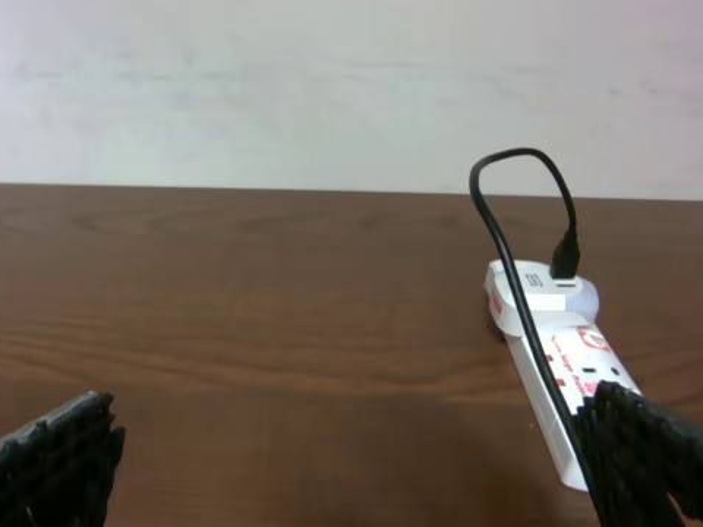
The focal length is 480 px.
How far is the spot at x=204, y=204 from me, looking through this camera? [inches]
22.7 in
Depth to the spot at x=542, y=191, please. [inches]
24.1 in
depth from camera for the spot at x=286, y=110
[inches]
22.4 in
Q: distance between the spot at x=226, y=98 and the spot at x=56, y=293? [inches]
11.5 in
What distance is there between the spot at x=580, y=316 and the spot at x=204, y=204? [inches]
16.9 in
